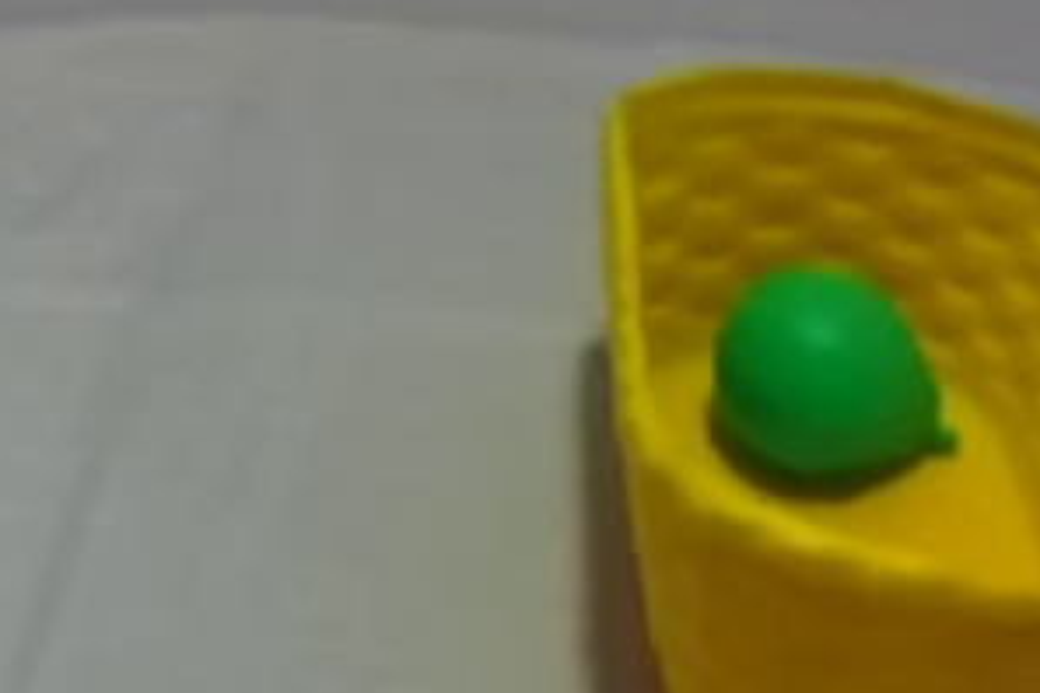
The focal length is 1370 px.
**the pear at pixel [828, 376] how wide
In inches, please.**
2.6 in

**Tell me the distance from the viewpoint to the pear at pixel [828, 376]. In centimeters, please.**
37.6 cm

